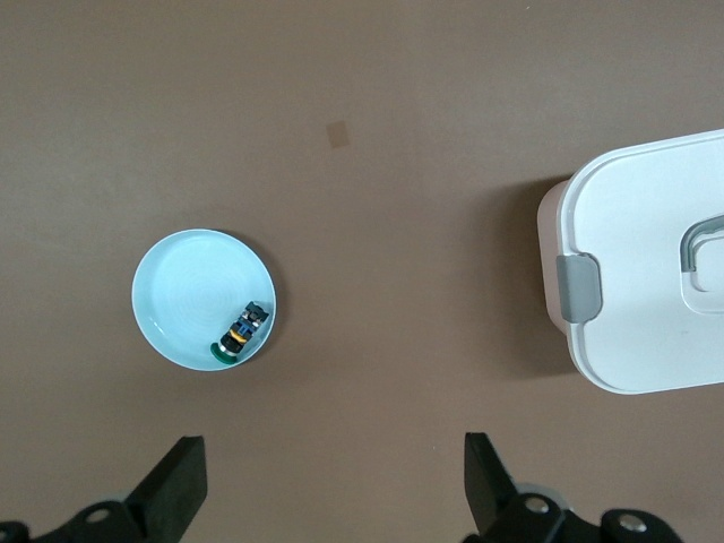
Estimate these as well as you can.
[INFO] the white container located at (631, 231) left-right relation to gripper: right
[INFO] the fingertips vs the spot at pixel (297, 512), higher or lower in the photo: higher
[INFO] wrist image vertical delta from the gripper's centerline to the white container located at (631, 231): up 8.3 cm
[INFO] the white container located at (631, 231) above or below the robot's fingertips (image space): above
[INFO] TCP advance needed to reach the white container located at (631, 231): 23.8 cm
